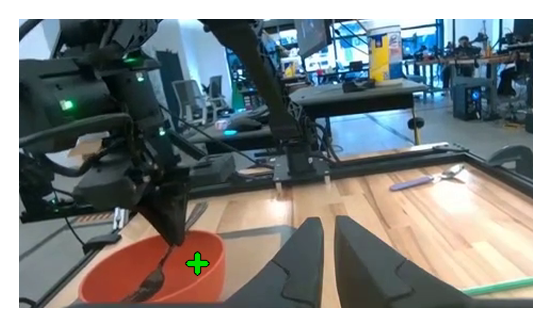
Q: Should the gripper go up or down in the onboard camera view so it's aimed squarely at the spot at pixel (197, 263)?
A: down
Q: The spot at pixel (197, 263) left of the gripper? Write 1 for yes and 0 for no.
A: 1
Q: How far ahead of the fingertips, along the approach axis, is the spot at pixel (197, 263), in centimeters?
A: 26.1
